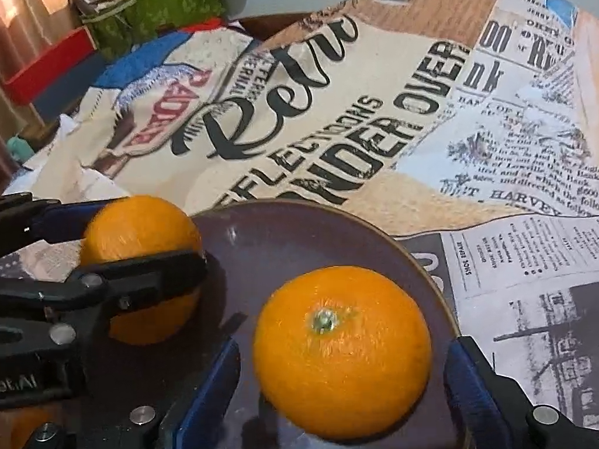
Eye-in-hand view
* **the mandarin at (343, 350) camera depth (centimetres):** 10.9
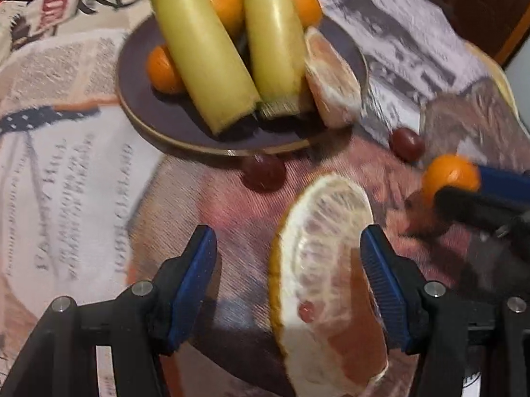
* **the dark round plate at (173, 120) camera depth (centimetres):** 17.4
